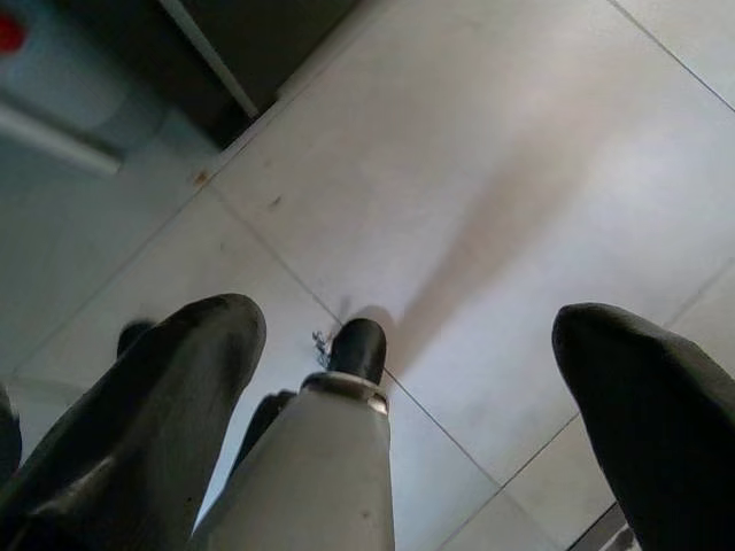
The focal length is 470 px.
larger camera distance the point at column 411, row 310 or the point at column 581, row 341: point at column 411, row 310
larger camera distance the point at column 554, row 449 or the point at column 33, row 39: point at column 554, row 449
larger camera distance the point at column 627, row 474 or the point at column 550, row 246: point at column 550, row 246
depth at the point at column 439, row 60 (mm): 637
